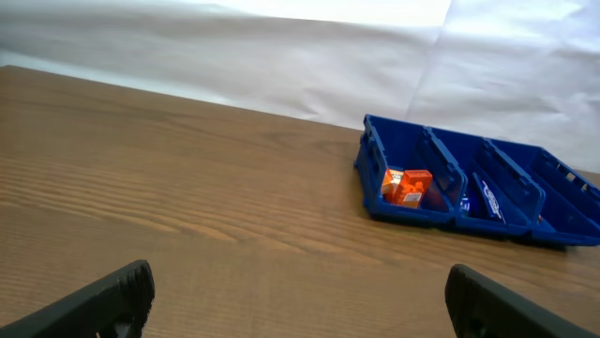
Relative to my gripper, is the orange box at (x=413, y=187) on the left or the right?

right

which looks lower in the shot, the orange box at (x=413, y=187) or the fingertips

the fingertips

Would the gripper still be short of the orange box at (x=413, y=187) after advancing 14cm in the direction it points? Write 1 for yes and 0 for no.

1

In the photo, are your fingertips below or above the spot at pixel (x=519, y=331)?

above

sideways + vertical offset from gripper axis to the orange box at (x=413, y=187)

right by 13.3cm and down by 11.5cm

